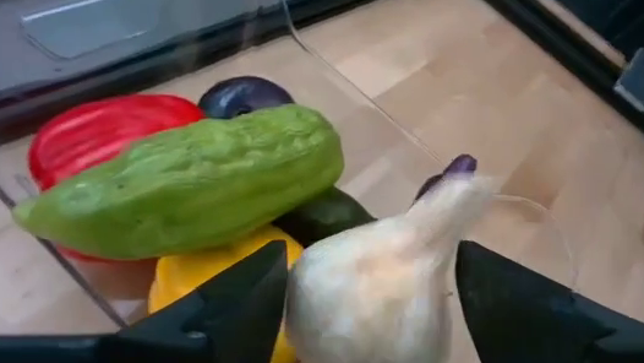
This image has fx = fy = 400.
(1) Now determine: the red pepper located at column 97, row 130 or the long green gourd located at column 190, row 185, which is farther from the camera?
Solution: The red pepper, by depth.
